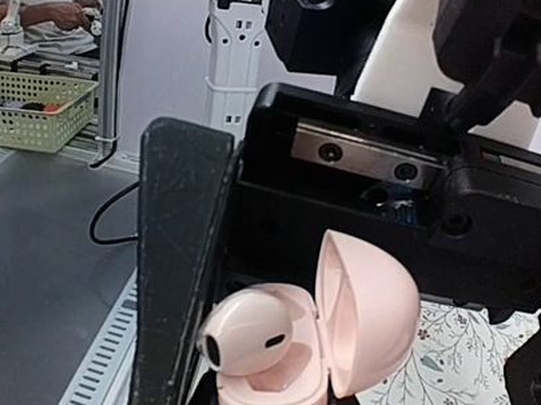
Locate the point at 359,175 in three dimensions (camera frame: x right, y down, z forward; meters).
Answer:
(0.023, -0.007, 0.114)

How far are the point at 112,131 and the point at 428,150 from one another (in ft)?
2.460

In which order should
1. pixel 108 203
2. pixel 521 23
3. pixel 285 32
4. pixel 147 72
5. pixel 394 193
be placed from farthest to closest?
pixel 147 72
pixel 108 203
pixel 285 32
pixel 394 193
pixel 521 23

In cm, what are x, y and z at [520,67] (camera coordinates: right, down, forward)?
(4.3, -2.2, 6.8)

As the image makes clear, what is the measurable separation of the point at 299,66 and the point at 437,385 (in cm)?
42.9

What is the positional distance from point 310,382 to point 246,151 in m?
0.060

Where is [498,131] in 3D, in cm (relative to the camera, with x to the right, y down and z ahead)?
(6.0, -1.8, 10.9)

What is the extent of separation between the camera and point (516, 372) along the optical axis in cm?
12.5

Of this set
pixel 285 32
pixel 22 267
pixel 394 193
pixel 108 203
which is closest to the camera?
pixel 394 193

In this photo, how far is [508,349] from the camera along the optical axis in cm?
54.5

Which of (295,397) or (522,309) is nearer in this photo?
(295,397)

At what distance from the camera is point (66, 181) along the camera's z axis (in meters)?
0.708

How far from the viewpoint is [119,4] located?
25.70 inches

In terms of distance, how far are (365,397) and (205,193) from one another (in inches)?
17.66

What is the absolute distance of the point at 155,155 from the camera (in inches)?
3.45

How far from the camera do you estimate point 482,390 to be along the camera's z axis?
0.480 metres

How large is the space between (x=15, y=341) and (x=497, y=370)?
573mm

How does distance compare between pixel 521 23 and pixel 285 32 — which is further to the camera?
pixel 285 32

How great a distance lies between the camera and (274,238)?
4.76 inches

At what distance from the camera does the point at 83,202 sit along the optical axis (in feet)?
2.190

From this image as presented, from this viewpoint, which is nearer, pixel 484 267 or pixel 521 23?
pixel 521 23

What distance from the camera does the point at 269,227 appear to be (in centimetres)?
11.9

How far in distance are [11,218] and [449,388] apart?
63.0 centimetres
